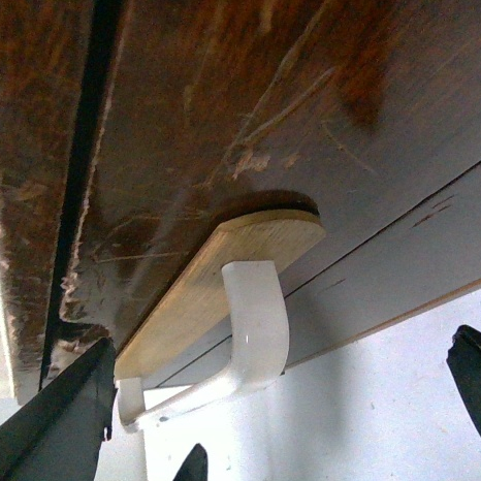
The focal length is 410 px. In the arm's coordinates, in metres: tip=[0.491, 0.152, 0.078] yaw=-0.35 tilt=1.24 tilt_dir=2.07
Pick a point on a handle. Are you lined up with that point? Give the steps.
Handle: at (257, 326)
Spot straight below the gripper: (263, 340)
Error right in the image ~ 0.006 m
Error up in the image ~ 0.004 m
Image right, in the arm's axes = (cos(yaw), sin(yaw)) = (cos(-0.35), sin(-0.35)) = (0.939, -0.343)
Image up, in the arm's axes = (-sin(yaw), cos(yaw)) = (0.343, 0.939)
Move = error right * image right + error up * image up = 0.006 * (0.939, -0.343) + 0.004 * (0.343, 0.939) = (0.007, 0.002) m
New position = tip + move = (0.491, 0.152) + (0.007, 0.002) = (0.498, 0.154) m
Distance to move = sqrt(0.007**2 + 0.002**2) = 0.007 m
Lined up (within 0.02 m)? 0.007 < 0.02, so yes
